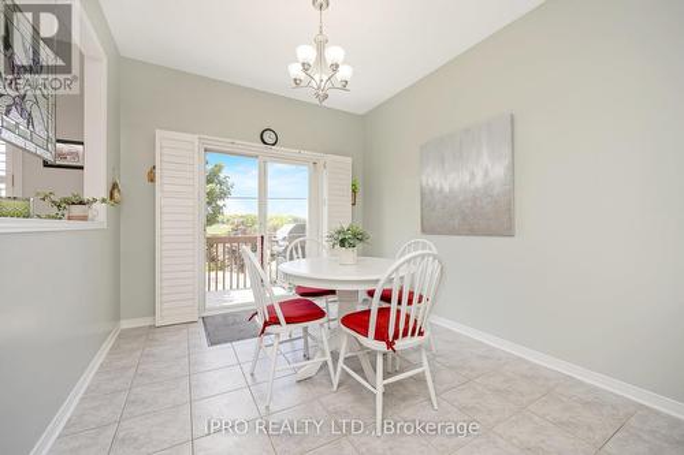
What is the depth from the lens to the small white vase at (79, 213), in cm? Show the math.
Opposite edges: (66, 213), (89, 213)
True size parallel to the image plane: about 15.7 cm
Size in pixels = 89 - 66 = 23 px
Focal length: about 280 px
Distance from the camera = focal length * true size / size in pixels = 280 * 15.7 / 23 = 191.1 cm
